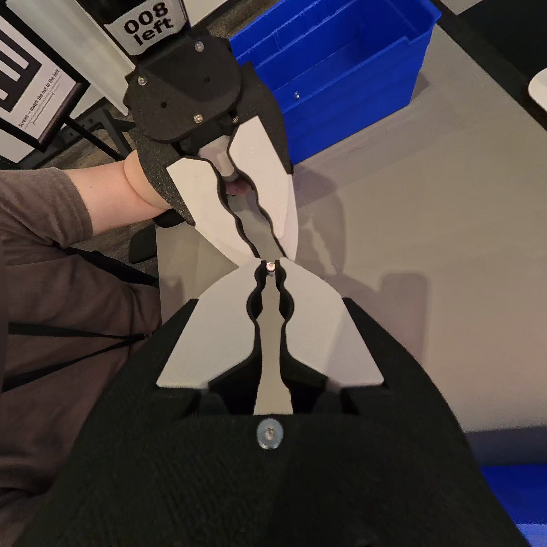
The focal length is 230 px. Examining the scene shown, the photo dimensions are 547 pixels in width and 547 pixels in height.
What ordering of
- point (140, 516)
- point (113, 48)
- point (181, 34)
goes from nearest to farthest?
point (140, 516)
point (181, 34)
point (113, 48)

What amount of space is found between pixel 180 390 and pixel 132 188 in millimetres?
430

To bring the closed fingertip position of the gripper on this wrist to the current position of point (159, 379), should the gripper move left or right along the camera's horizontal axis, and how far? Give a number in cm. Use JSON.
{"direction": "left", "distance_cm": 3.1}

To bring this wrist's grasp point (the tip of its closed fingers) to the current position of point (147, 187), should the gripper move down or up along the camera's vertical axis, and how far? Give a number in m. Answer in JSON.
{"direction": "up", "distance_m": 0.133}

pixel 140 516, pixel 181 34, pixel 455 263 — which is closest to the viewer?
pixel 140 516

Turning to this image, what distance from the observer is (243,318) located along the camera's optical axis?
0.086 meters

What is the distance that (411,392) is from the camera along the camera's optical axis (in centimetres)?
6.2

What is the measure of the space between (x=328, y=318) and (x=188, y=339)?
0.051 m

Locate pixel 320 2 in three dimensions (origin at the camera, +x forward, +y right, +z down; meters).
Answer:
(0.351, 0.072, -0.414)

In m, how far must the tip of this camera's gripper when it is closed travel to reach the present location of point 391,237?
0.217

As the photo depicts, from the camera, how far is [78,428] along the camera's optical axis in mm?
306

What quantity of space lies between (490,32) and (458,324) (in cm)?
40.6

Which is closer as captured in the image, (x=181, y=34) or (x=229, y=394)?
(x=229, y=394)

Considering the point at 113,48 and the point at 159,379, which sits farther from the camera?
the point at 113,48

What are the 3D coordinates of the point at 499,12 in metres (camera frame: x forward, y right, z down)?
(0.320, 0.315, -0.364)

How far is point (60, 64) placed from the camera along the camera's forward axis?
2.020 feet

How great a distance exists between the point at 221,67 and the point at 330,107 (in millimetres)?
212

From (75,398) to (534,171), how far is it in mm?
634

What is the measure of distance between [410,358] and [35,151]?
2.552m

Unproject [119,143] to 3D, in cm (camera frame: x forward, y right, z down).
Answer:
(130.3, -87.4, -73.8)

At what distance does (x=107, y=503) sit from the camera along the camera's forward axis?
0.041 metres

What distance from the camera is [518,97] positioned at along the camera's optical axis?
0.927 ft

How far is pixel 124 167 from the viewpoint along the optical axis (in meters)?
0.378

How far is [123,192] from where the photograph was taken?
38.7 centimetres

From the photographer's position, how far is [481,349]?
23.3 centimetres

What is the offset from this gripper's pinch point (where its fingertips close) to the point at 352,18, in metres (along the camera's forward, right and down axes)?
(0.229, 0.131, -0.410)

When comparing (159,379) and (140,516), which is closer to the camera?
(140,516)
